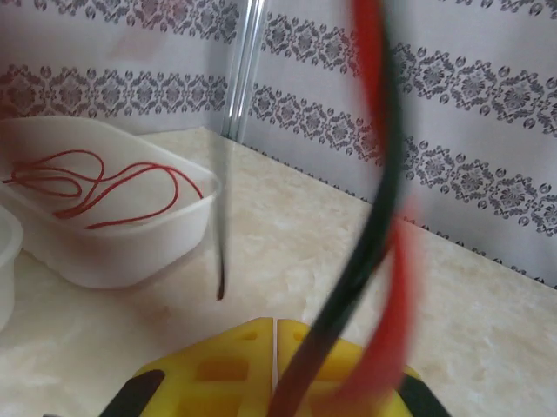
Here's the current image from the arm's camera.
Prompt: When you look at this photo, can you tell me which of the two, the surface at <38, 251> or the surface at <345, 364>, is positioned farther away from the camera that took it?
Response: the surface at <38, 251>

Prompt: When you look at this photo, can you tell me which of the two, the surface at <76, 254> or the surface at <489, 309>, is positioned farther away from the camera that took it?
Response: the surface at <489, 309>

Prompt: When you look at this photo, can you tell me which of the two, the surface at <208, 184> or the surface at <420, 225>, is positioned farther away from the camera that took it?
Response: the surface at <420, 225>

